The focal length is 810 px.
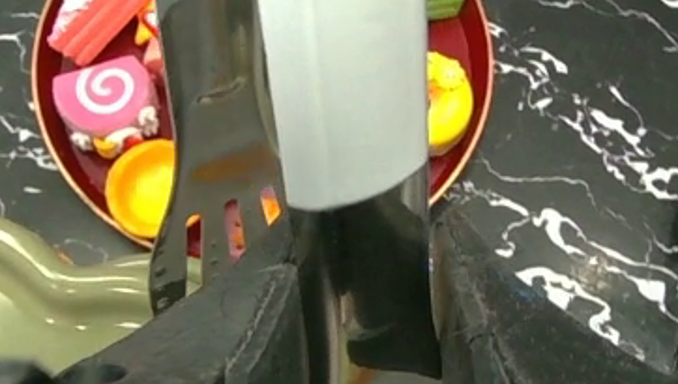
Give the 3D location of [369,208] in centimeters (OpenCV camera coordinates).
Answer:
(0.4, 0.2, 10.4)

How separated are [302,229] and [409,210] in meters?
0.01

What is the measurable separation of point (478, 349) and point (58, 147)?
469mm

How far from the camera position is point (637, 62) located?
573 millimetres

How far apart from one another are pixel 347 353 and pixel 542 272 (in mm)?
420

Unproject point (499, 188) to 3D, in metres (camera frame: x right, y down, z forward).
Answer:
(0.108, -0.003, 0.538)

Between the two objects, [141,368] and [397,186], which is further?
[397,186]

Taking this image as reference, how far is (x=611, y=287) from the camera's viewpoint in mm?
518

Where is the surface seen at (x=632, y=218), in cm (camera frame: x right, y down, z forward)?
(19.7, 1.7, 53.4)

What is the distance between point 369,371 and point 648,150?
1.571 feet

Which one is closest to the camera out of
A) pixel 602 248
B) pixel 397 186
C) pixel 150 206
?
pixel 397 186

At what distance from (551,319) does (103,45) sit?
1.640 feet

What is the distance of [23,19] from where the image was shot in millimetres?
569

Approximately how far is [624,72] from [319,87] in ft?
1.74

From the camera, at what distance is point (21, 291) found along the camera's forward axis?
0.837 ft

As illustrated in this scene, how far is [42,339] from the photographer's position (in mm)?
255

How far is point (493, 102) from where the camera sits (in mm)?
559

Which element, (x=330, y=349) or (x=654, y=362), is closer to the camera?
(x=330, y=349)

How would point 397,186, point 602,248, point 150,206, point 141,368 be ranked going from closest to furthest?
point 141,368 → point 397,186 → point 150,206 → point 602,248

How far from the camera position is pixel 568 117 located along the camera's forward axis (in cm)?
55.7

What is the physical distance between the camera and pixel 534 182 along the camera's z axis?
54.0cm

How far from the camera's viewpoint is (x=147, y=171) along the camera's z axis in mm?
503

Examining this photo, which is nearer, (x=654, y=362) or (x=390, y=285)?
(x=390, y=285)
